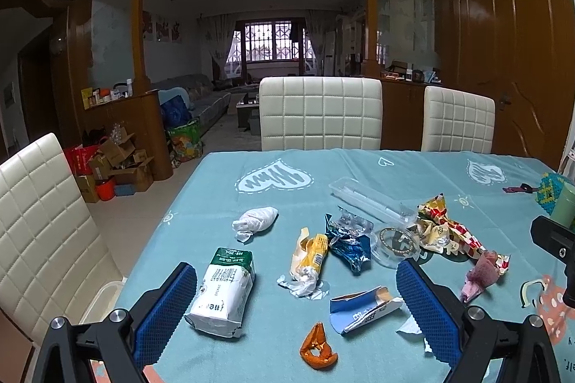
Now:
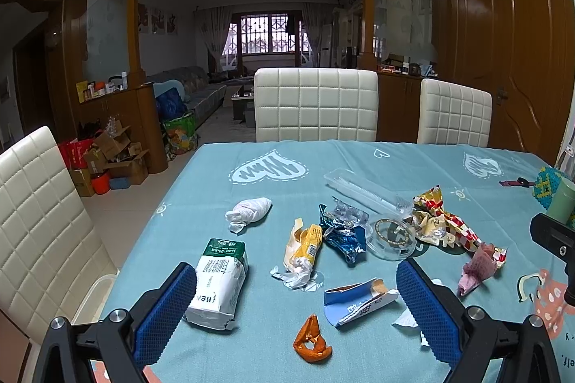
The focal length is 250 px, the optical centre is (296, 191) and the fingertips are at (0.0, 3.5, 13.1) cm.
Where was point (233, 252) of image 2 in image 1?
[240, 261]
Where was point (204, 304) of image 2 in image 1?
[213, 312]
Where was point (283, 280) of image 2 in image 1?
[289, 289]
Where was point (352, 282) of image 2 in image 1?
[357, 291]
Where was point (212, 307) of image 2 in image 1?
[220, 315]
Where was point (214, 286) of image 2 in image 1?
[222, 294]
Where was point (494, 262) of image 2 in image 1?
[497, 269]
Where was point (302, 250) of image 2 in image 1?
[308, 259]
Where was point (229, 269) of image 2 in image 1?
[236, 277]
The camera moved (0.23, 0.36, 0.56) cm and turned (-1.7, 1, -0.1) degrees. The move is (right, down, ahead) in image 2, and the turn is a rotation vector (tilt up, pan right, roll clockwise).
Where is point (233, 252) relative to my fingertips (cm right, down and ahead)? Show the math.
In image 1: (240, 261)
Lens distortion: small
Without the rotation = (240, 261) rotated by (1.7, -1, 0.1) degrees = (236, 253)
Shift in x = 236 − 233 = 3 px, too small to triangulate
Depth ≈ 27.7 cm
Right of the camera ≈ -7.3 cm
Down from the camera ≈ 7.1 cm
Offset = (right, down, depth) − fingertips = (-7.3, 7.1, 27.7) − (0.0, 3.5, 13.1) = (-7.3, 3.6, 14.6) cm
Would closing now pinch that exact spot? no
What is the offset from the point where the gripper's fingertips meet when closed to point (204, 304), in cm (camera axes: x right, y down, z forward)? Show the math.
In image 1: (213, 312)
Lens distortion: too large to triangulate
Depth ≈ 21.3 cm
Right of the camera ≈ -8.9 cm
Down from the camera ≈ 11.0 cm
Offset = (right, down, depth) − fingertips = (-8.9, 11.0, 21.3) − (0.0, 3.5, 13.1) = (-8.9, 7.5, 8.2) cm
Would closing now pinch that exact spot? no
